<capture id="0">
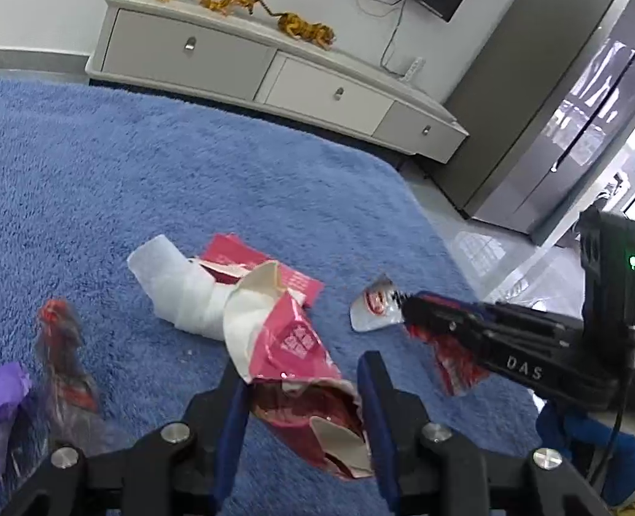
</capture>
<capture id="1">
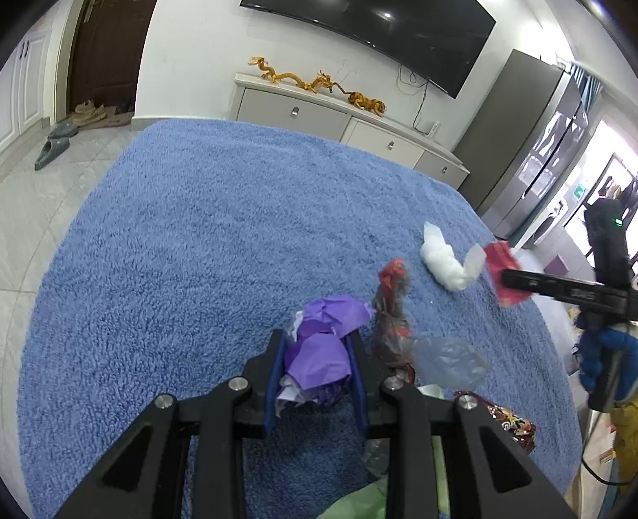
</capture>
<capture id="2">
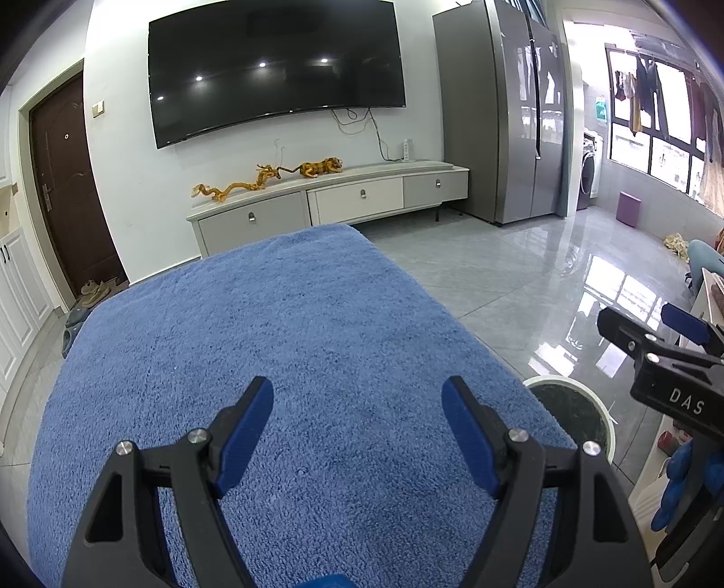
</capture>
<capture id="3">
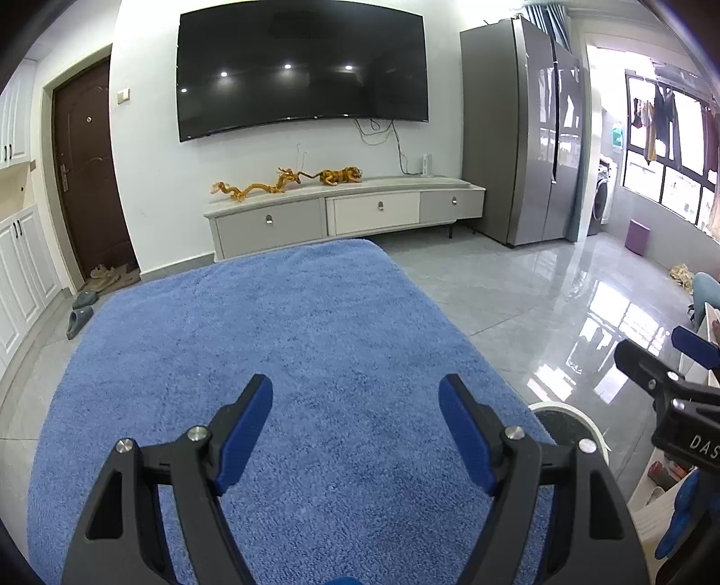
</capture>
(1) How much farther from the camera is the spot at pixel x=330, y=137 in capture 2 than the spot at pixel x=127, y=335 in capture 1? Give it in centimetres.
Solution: 141
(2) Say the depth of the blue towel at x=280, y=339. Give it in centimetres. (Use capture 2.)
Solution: 28
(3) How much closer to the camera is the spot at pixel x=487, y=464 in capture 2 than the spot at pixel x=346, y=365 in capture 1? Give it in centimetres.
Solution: 2
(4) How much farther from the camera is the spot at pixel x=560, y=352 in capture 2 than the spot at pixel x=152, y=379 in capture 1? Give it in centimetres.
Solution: 71
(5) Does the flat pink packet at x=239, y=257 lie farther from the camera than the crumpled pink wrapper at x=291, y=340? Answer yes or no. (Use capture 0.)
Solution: yes
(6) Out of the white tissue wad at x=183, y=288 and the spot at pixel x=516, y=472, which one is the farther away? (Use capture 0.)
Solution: white tissue wad at x=183, y=288
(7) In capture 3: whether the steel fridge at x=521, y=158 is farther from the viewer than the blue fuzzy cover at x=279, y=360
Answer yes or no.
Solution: yes
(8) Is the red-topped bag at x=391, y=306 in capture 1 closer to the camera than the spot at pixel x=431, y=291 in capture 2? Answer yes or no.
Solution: yes
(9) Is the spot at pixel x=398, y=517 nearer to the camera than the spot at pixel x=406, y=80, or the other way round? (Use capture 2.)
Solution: spot at pixel x=398, y=517
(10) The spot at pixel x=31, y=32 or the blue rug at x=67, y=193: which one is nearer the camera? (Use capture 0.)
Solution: blue rug at x=67, y=193
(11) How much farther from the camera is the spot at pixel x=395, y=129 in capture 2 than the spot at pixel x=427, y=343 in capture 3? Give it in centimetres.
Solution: 133
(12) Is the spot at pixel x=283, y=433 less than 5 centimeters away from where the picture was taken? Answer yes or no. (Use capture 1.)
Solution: no
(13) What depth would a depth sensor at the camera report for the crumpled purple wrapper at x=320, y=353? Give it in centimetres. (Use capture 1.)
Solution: 9
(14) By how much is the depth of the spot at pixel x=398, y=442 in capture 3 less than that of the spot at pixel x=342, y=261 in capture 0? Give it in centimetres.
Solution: 8
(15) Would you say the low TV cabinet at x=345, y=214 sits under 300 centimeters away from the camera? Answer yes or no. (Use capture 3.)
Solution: yes
